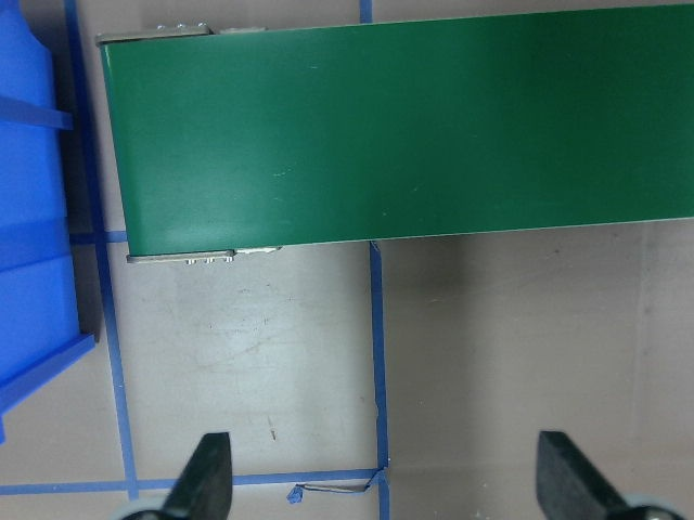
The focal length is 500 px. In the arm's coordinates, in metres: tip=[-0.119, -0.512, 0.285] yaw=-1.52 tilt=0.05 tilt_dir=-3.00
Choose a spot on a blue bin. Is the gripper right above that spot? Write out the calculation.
Blue bin: pixel (41, 341)
Going straight down, the gripper lands at: (362, 275)
Error right in the image: about -0.247 m
Error up in the image: about -0.035 m
Image right, in the arm's axes = (cos(yaw), sin(yaw)) = (cos(-1.52), sin(-1.52)) = (0.051, -0.999)
Image up, in the arm's axes = (-sin(yaw), cos(yaw)) = (0.999, 0.051)
Move = error right * image right + error up * image up = -0.247 * (0.051, -0.999) + (-0.035) * (0.999, 0.051) = (-0.048, 0.245) m
New position = tip + move = (-0.119, -0.512) + (-0.048, 0.245) = (-0.167, -0.267) m
Length of the move = sqrt((-0.048)^2 + 0.245^2) = 0.250 m
Lined up (within 0.02 m)? 0.250 >= 0.02, so no
